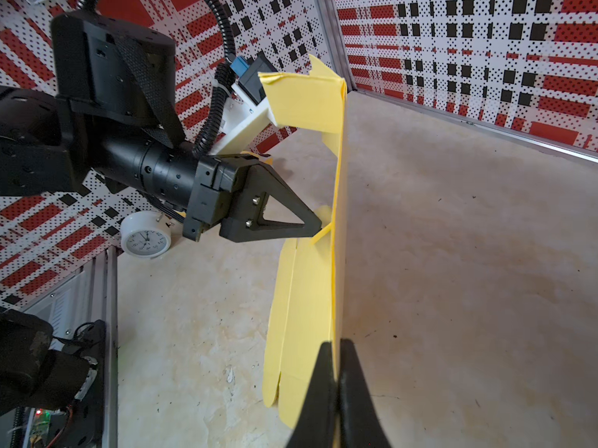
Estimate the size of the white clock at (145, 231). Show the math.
True size ≈ 9.7 cm
Edges: (145, 210), (145, 258)
Size in pixels = 258 - 210 = 48 px
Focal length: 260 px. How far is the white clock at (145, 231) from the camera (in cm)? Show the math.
Depth = focal length × true size / size in pixels = 260 × 9.7 / 48 = 52.5 cm
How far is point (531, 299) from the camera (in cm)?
28.8
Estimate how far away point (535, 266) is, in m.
0.307
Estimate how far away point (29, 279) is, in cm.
56.3
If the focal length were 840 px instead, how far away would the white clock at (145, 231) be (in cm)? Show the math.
Depth = focal length × true size / size in pixels = 840 × 9.7 / 48 = 169.7 cm
